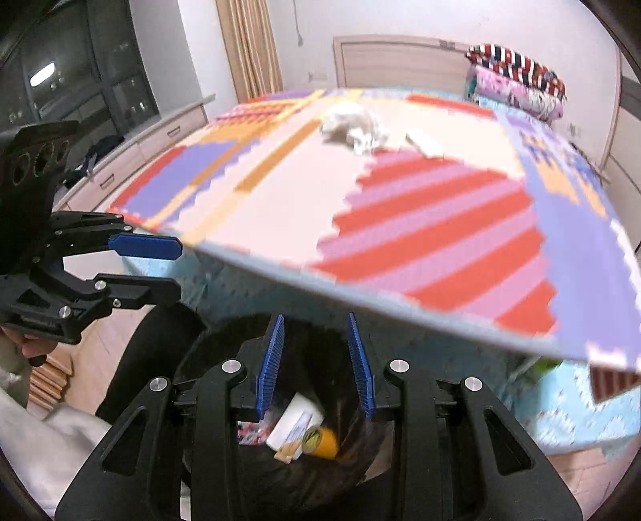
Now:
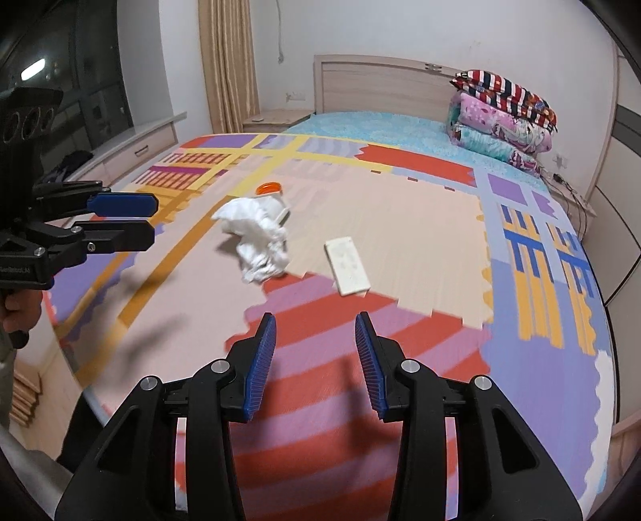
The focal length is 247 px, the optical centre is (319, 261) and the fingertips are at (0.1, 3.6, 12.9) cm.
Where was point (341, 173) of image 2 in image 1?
[399, 108]
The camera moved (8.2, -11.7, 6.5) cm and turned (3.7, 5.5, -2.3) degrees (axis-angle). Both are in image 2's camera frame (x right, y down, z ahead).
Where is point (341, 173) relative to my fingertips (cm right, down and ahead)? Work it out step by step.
Match in image 1: (399, 108)
Lens distortion: too large to triangulate
Estimated depth ≈ 30.9 cm
Right of the camera ≈ 2.9 cm
Down from the camera ≈ -11.6 cm
Offset = (right, down, depth) − fingertips = (2.9, -11.6, 30.9) − (0.1, 3.6, 12.9) = (2.8, -15.2, 18.0) cm
Is that point where the fingertips would close? no
